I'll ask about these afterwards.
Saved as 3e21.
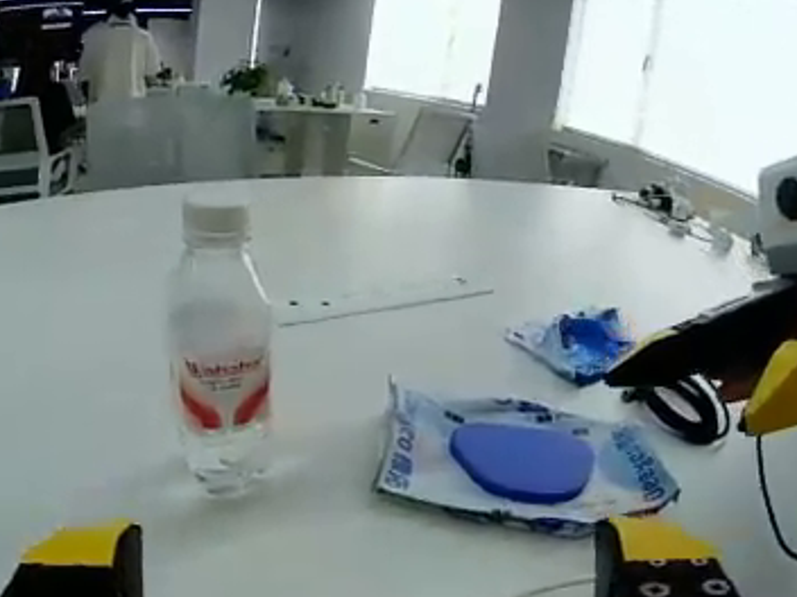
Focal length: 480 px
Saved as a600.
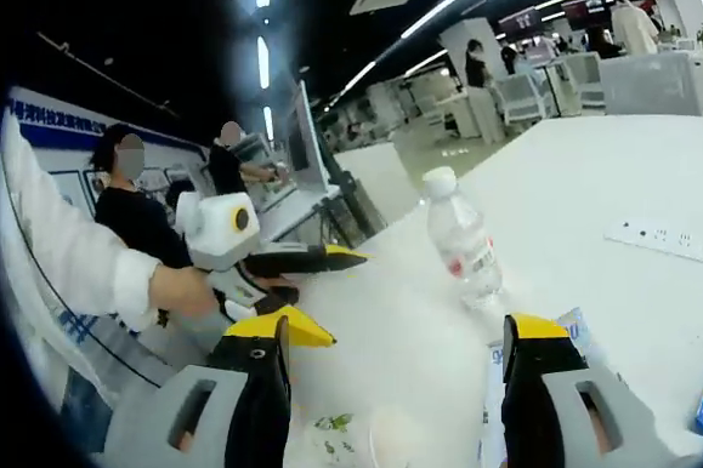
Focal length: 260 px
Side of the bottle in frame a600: right.
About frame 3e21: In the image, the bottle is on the left.
